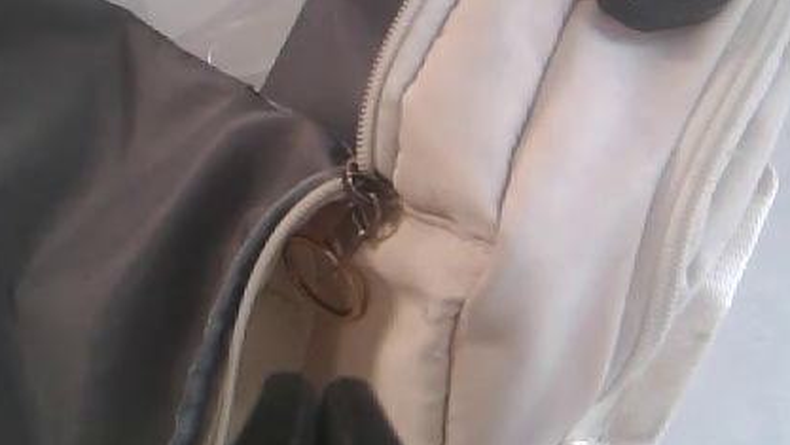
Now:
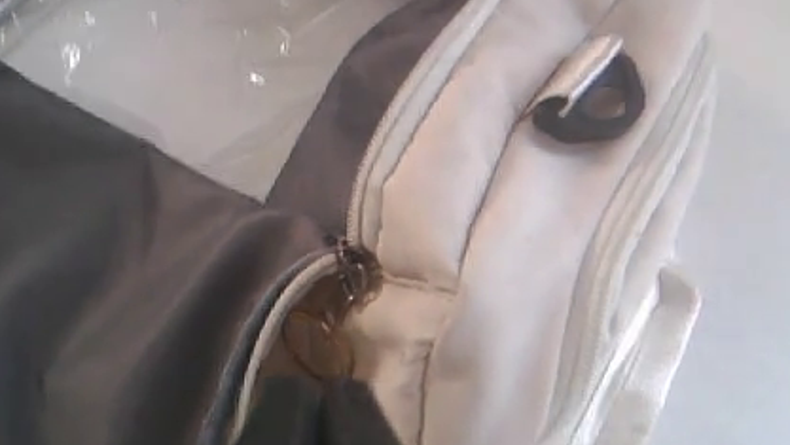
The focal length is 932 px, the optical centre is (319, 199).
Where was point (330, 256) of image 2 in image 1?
[337, 181]
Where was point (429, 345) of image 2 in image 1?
[458, 305]
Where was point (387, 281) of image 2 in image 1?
[407, 213]
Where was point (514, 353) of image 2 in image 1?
[564, 309]
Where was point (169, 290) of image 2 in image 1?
[151, 200]
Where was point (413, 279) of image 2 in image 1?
[440, 216]
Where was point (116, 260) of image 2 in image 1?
[93, 155]
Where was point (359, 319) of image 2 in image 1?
[372, 256]
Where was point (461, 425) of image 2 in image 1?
[495, 393]
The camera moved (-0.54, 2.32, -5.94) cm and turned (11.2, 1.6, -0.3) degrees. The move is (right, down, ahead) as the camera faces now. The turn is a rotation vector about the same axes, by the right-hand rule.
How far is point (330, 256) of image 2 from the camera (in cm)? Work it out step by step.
Same point in image 1: (337, 181)
Lens distortion: small
Corrected for the turn = (337, 181) rotated by (-11.2, -1.6, 0.3) degrees = (311, 365)
Shift in y = 365 - 256 = 109 px
Pixels from centre = 365 - 199 = 166 px
Depth = (focal length * move down - pixels from centre * move ahead) / shift = (932 * 2.32 - 166 * (-5.94)) / 109 = (2162.24 - (-986.04)) / 109 = 3148.28 / 109 = 28.9 cm
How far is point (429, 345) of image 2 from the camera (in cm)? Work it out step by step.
Same point in image 1: (458, 305)
Lens distortion: small
Corrected for the turn = (458, 305) rotated by (-11.2, -1.6, 0.3) degrees = (436, 496)
Shift in y = 496 - 345 = 151 px
Pixels from centre = 496 - 199 = 297 px
Depth = (focal length * move down - pixels from centre * move ahead) / shift = (932 * 2.32 - 297 * (-5.94)) / 151 = (2162.24 - (-1764.18)) / 151 = 3926.42 / 151 = 26.0 cm
